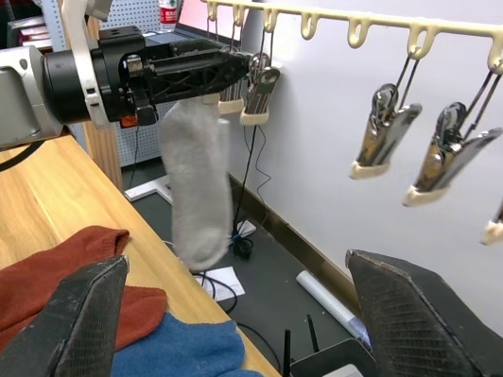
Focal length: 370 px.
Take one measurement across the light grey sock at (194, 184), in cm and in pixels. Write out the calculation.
True span ≈ 5.2 cm
Endpoints: (171, 185), (228, 183)
Apparent span = sqrt((228 - 171)^2 + (185 - 183)^2) = 57 px
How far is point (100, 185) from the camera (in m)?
0.51
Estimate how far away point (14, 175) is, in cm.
53.0
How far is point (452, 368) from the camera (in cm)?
6.2
